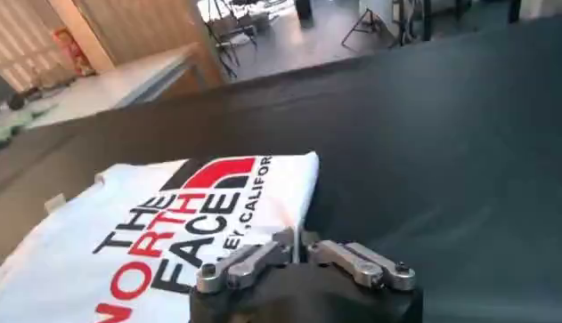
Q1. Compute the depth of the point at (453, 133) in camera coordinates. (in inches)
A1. I'd say 11.0 inches.

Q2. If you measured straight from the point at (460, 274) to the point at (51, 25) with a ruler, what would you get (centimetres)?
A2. Best guess: 218.3 centimetres.

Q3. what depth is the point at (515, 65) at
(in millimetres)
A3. Roughly 339 millimetres.

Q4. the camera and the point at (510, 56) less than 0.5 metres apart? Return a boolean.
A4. true

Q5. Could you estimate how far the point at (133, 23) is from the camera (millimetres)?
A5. Roughly 1363 millimetres from the viewpoint.

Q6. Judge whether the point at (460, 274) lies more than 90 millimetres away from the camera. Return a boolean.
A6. true

